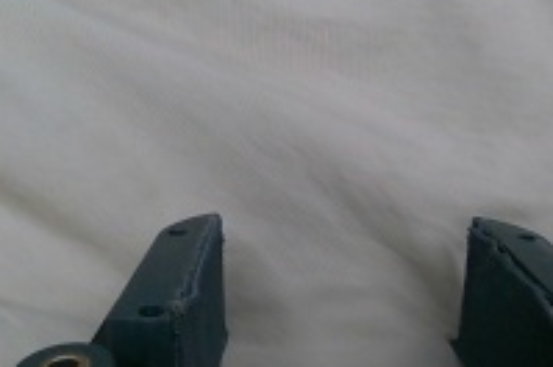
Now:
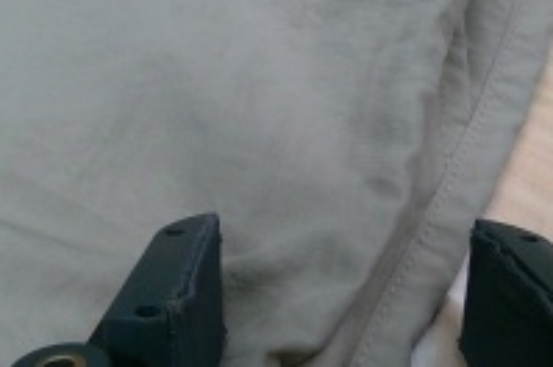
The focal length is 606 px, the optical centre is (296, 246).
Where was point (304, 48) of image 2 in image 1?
[469, 26]
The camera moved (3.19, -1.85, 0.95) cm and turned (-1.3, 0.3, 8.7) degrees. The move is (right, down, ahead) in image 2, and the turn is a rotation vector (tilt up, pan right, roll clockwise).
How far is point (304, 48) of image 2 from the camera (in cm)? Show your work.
In image 1: (469, 26)
Lens distortion: small
With the camera's turn undone = (469, 26) rotated by (1.3, -0.3, -8.7) degrees = (431, -13)
Disparity in x = 431 - 304 = 127 px
Pixels from centre = 431 - 296 = 135 px
Depth = (focal length * move right - pixels from centre * move ahead) / disparity = (606 * 3.19 - 135 * 0.95) / 127 = (1933.14 - 128.25) / 127 = 1804.89 / 127 = 14.2 cm
